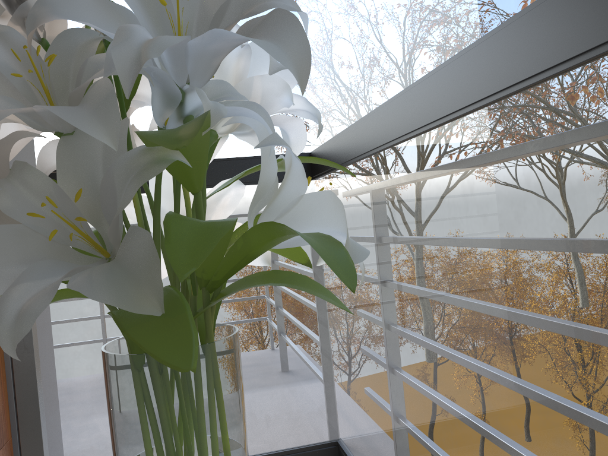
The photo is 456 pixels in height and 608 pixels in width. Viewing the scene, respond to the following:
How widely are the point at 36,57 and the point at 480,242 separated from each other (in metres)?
4.55

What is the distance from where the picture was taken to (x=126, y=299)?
385mm

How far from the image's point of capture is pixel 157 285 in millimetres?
389

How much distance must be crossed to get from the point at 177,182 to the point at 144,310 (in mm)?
180

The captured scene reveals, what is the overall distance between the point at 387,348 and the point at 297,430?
6.36ft

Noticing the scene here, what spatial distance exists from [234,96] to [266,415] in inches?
246

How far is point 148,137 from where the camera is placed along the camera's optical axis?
34cm

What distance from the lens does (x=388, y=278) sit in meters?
5.23

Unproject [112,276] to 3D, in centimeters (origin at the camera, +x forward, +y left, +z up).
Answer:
(39, 14, -4)

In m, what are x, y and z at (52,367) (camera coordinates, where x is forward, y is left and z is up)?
(5.56, 2.66, -1.53)

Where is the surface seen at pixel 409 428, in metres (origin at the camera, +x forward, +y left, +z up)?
(4.56, -0.92, -1.79)

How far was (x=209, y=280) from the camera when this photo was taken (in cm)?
53

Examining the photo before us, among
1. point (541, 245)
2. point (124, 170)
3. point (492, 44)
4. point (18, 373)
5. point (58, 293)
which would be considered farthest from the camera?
point (541, 245)

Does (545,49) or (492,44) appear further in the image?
(492,44)

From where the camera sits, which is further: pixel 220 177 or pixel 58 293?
pixel 220 177

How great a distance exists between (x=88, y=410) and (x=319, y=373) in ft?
9.03

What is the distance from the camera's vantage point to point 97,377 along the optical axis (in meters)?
6.24

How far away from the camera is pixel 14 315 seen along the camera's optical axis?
0.39 m

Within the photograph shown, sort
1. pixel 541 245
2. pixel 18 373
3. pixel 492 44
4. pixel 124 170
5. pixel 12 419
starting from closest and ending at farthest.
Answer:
pixel 124 170 → pixel 492 44 → pixel 18 373 → pixel 12 419 → pixel 541 245

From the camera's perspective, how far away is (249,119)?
0.55m

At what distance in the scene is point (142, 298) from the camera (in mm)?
389

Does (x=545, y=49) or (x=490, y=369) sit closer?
(x=545, y=49)

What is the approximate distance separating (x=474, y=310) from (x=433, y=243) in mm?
702
